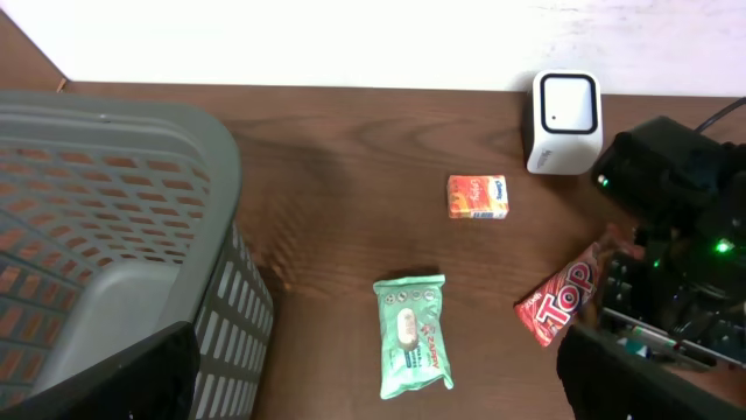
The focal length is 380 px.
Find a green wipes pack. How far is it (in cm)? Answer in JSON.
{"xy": [410, 333], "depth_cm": 40.8}
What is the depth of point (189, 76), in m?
0.64
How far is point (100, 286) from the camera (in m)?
0.47
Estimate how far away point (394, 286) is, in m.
0.44
